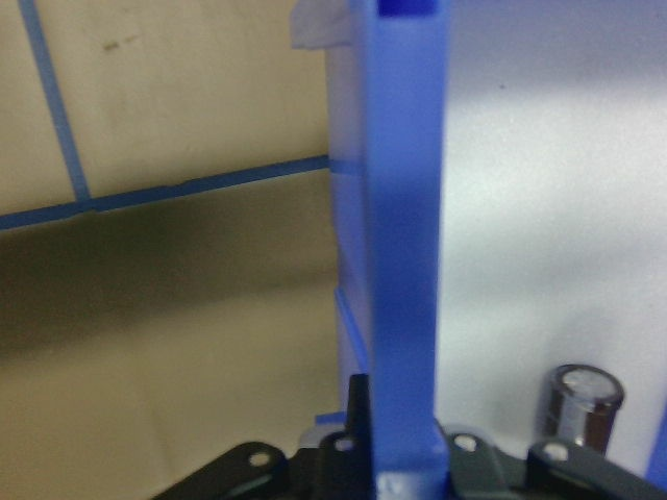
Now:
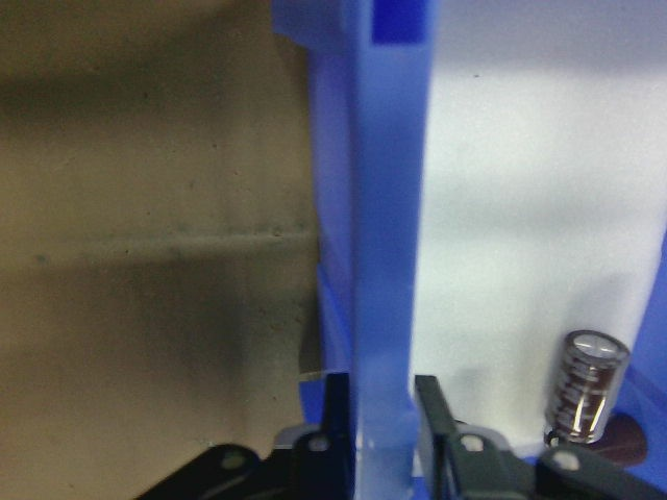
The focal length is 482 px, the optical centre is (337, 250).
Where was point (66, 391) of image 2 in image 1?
out of view
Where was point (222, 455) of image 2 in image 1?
on the gripper
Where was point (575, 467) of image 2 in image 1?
on the gripper
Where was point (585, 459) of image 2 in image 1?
on the gripper
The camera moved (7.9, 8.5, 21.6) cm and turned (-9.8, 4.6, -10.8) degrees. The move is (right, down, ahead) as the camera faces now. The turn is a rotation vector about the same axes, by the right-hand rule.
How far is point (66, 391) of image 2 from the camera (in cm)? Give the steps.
Match in image 1: out of view, so can't triangulate
Depth by eye ≈ 23.5 cm
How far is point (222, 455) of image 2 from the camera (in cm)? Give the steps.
Match in image 1: it moves with the camera, so can't triangulate
Depth by eye ≈ 11.4 cm
